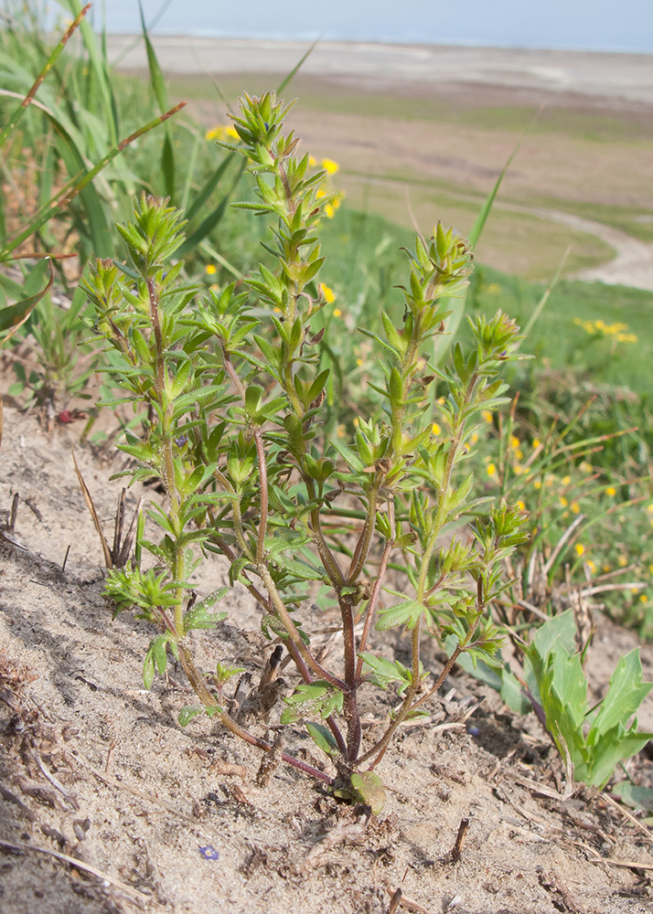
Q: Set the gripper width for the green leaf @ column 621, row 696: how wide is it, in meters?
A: 0.007 meters, roughly.
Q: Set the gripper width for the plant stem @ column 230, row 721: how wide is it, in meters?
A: 0.002 meters, roughly.
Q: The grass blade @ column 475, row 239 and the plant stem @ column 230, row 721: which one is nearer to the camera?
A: The plant stem is closer to the camera.
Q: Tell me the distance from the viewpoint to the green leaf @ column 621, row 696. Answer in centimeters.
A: It's about 21.3 centimeters away.
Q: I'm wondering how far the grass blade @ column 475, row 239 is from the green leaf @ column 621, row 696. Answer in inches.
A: Roughly 4.3 inches in a straight line.
